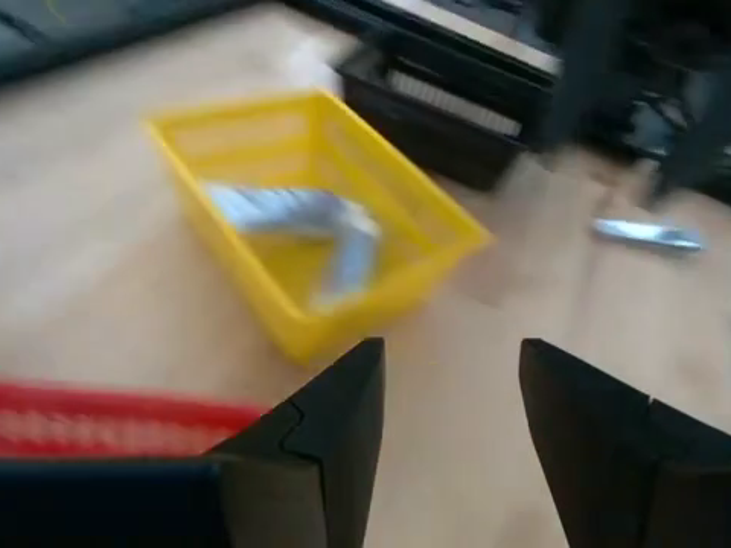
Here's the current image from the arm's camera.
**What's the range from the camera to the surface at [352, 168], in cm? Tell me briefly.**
The camera is separated from the surface at [352, 168] by 30.3 centimetres.

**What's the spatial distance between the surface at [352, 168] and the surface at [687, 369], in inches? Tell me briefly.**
The distance from the surface at [352, 168] to the surface at [687, 369] is 9.4 inches.

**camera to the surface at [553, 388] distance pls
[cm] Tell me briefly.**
The depth of the surface at [553, 388] is 8.3 centimetres.

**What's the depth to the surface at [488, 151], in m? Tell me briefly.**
Seen from the camera, the surface at [488, 151] lies at a depth of 0.336 metres.

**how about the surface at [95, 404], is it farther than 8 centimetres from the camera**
Yes

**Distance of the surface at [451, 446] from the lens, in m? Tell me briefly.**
In camera coordinates, the surface at [451, 446] has a depth of 0.225 metres.

